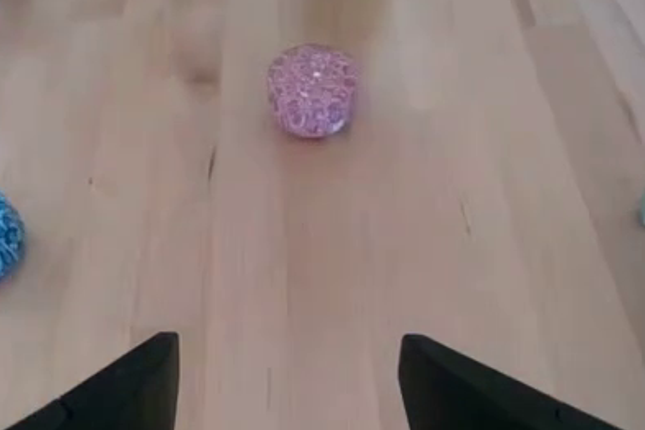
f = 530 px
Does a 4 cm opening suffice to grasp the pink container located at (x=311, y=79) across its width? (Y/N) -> N.
